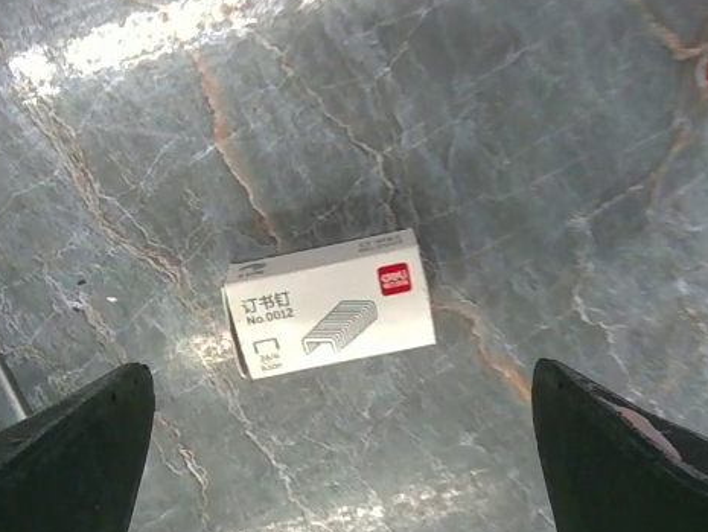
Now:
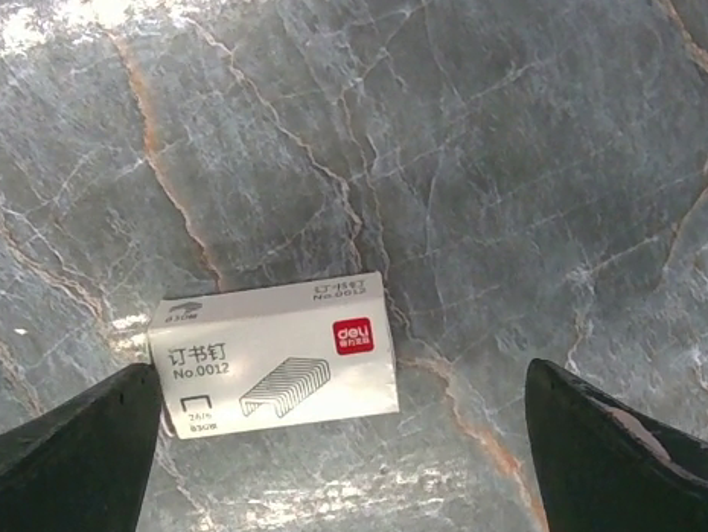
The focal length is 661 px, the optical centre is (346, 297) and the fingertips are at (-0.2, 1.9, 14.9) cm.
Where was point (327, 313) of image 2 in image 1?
[371, 261]
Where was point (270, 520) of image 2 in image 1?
[327, 458]
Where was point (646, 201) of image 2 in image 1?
[628, 156]
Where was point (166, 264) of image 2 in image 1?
[234, 233]
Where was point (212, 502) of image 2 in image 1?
[276, 443]
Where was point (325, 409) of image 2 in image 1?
[373, 345]
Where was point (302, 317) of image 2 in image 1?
[350, 266]
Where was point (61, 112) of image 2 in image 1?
[146, 110]
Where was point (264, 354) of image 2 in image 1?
[320, 299]
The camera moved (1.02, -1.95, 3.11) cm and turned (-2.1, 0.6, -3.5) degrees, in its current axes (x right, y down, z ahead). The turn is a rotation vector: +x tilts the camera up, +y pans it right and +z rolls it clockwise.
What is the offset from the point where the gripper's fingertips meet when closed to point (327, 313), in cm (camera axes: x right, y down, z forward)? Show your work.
Same point in image 1: (371, 261)
Lens distortion: small
Without the rotation = (371, 261) rotated by (2.1, -0.6, 3.5) degrees = (367, 238)
Shift in y = 238 - 313 = -75 px
Pixels from centre = 238 - 297 = -59 px
Depth = (focal length · move down - pixels from centre · move ahead) / shift = (661 · (-1.95) - (-59) · 3.11) / (-75) = (-1288.95 - (-183.49)) / (-75) = -1105.46 / (-75) = 14.7 cm
Right of the camera = (x - centre x) · depth / focal length = (327 - 346) · 14.7 / 661 = -0.4 cm
Down from the camera = (y - centre y) · depth / focal length = (313 - 297) · 14.7 / 661 = 0.4 cm
Offset = (right, down, depth) - fingertips = (-0.4, 0.4, 14.7) - (-0.2, 1.9, 14.9) = (-0.2, -1.5, -0.2) cm
Between the fingers? maybe
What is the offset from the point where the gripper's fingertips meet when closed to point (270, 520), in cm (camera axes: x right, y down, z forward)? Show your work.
Same point in image 1: (327, 458)
Lens distortion: small
Without the rotation = (327, 458) rotated by (2.1, -0.6, 3.5) degrees = (311, 431)
Shift in y = 431 - 520 = -89 px
Pixels from centre = 431 - 297 = 134 px
Depth = (focal length · move down - pixels from centre · move ahead) / shift = (661 · (-1.95) - 134 · 3.11) / (-89) = (-1288.95 - 416.74) / (-89) = -1705.69 / (-89) = 19.2 cm
Right of the camera = (x - centre x) · depth / focal length = (270 - 346) · 19.2 / 661 = -2.2 cm
Down from the camera = (y - centre y) · depth / focal length = (520 - 297) · 19.2 / 661 = 6.5 cm
Offset = (right, down, depth) - fingertips = (-2.2, 6.5, 19.2) - (-0.2, 1.9, 14.9) = (-2.0, 4.6, 4.3) cm
Between the fingers? no
